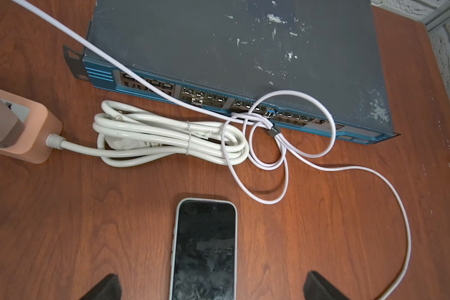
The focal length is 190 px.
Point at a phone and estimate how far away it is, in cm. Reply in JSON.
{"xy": [202, 294], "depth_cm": 20.9}
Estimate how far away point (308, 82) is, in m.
0.277
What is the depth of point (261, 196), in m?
0.266
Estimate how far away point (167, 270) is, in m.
0.213
